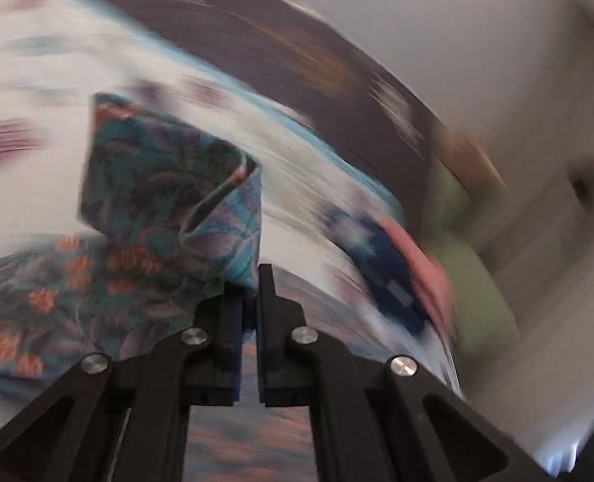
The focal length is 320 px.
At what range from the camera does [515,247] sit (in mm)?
1303

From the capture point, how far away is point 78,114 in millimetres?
387

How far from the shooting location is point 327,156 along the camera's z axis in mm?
881

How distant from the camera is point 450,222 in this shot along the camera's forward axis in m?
1.482

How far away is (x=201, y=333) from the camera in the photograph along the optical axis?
0.269 ft

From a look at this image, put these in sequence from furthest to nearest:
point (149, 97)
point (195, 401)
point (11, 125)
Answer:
1. point (149, 97)
2. point (11, 125)
3. point (195, 401)

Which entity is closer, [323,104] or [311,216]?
[311,216]

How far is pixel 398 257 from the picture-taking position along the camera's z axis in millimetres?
574

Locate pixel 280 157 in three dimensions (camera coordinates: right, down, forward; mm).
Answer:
(-37, -199, 743)

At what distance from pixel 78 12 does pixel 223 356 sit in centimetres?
84.8

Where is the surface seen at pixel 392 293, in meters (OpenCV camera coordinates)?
(0.175, 0.098, 0.557)

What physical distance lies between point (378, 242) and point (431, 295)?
0.523ft

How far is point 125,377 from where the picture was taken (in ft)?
0.217

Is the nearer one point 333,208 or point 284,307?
point 284,307

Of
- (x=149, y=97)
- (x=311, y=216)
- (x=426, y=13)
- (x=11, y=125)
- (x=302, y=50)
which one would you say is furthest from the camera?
(x=426, y=13)

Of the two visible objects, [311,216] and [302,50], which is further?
[302,50]

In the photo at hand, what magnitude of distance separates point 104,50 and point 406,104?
1142 millimetres

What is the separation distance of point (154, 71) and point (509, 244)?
1.627 metres

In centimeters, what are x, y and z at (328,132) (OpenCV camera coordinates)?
(10.4, -33.3, 94.5)

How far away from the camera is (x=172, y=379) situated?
65 millimetres

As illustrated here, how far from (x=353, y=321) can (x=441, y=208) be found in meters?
1.145

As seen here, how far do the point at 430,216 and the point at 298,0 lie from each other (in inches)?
39.18

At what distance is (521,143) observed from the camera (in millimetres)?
1395
